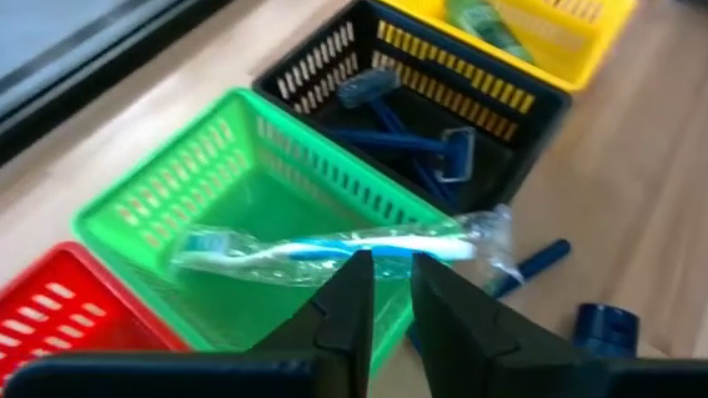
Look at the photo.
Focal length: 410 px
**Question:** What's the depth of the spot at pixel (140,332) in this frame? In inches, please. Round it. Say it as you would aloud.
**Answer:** Eight inches.

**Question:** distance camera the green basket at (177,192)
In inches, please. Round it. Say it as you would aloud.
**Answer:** Nine inches.

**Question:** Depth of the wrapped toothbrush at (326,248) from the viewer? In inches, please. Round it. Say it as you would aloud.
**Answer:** Seven inches.

